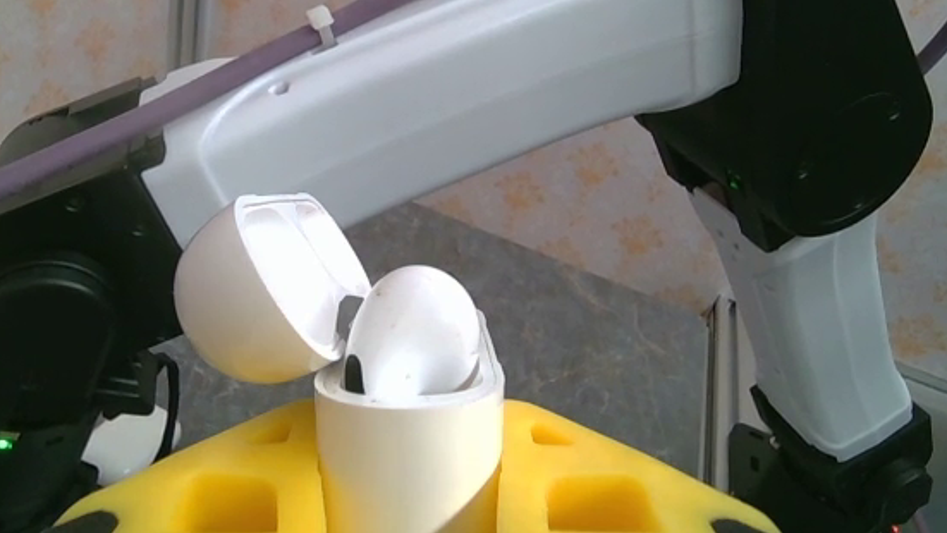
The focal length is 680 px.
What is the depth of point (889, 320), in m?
0.679
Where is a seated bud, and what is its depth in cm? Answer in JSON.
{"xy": [415, 330], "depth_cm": 7.2}
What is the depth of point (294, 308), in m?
0.070
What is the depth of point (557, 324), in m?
0.638
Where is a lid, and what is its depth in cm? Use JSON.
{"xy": [260, 289], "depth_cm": 6.7}
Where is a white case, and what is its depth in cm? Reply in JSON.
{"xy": [408, 501], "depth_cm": 6.6}
